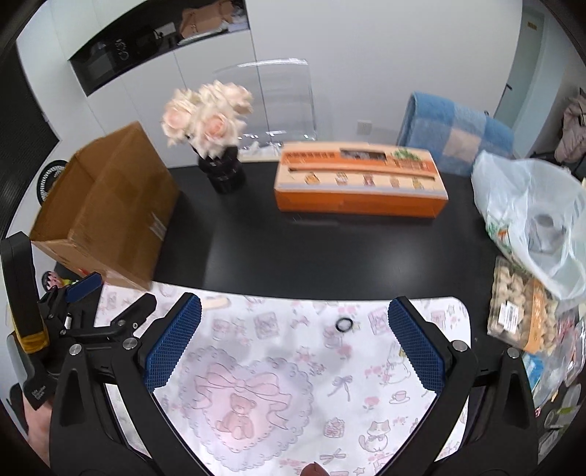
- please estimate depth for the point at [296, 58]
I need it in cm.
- The point at [296, 58] sits about 84.0 cm away.
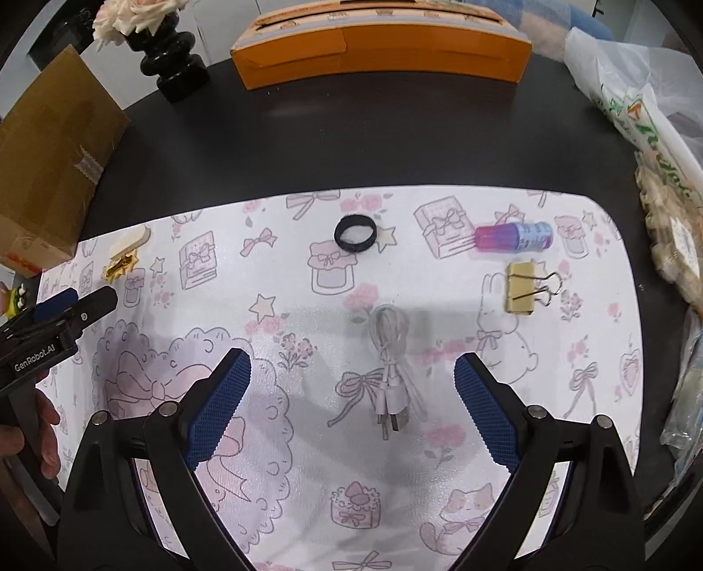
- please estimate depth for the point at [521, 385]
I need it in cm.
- The point at [521, 385] sits about 13.8 cm away.
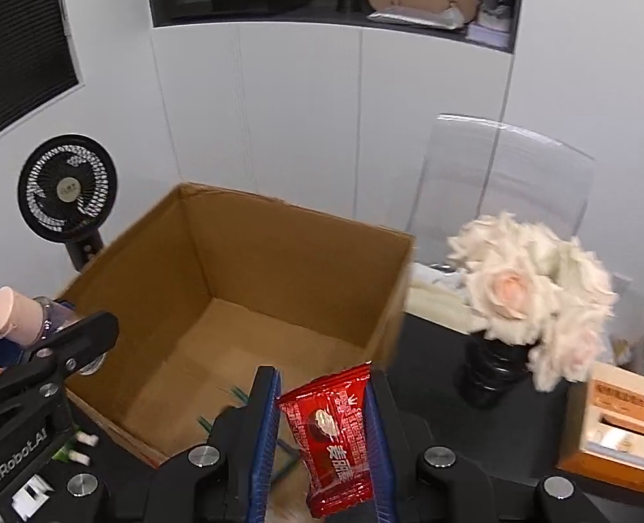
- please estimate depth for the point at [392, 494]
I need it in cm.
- The point at [392, 494] sits about 7.0 cm away.
